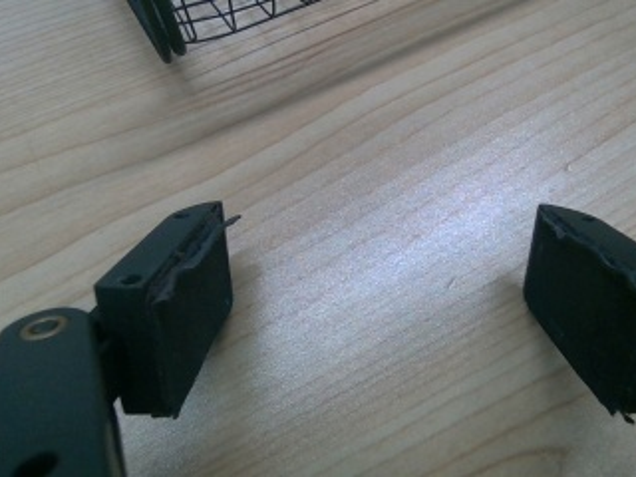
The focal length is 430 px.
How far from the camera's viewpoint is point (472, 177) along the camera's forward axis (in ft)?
0.382

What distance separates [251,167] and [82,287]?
0.170 ft

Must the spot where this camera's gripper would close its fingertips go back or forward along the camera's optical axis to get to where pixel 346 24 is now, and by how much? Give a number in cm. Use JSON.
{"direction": "forward", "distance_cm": 3.4}

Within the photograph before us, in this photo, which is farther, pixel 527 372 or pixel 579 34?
pixel 579 34

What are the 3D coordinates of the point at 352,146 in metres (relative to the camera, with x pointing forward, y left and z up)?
(0.123, -0.010, 0.027)

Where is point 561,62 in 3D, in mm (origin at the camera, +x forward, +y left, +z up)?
(134, -79, 57)

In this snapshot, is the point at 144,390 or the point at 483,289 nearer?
the point at 144,390

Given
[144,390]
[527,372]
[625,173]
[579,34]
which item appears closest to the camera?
[144,390]

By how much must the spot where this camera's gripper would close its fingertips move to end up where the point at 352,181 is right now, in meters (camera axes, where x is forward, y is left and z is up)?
(0.007, 0.009, 0.022)

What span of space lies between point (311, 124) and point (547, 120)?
71 mm

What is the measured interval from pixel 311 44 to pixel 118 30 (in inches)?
2.59

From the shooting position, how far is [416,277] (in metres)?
0.105

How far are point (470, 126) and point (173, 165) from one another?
8.6cm

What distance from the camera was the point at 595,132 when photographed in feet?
0.397

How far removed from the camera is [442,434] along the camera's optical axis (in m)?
0.089

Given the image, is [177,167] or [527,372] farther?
[177,167]

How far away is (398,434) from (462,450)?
14mm

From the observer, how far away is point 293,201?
11.6 cm

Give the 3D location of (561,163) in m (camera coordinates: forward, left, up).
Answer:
(0.117, -0.069, 0.021)

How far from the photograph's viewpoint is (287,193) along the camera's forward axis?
0.117m

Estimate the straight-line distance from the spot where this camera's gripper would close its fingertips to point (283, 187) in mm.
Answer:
36

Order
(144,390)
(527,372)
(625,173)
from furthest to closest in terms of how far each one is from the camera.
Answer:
(625,173)
(527,372)
(144,390)

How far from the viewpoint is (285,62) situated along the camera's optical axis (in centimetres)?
13.9

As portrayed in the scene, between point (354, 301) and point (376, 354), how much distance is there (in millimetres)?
14

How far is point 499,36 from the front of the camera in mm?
140

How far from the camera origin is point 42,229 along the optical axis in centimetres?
11.7

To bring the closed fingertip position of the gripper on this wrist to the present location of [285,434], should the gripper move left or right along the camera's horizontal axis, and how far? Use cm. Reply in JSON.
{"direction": "left", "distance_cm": 2.6}
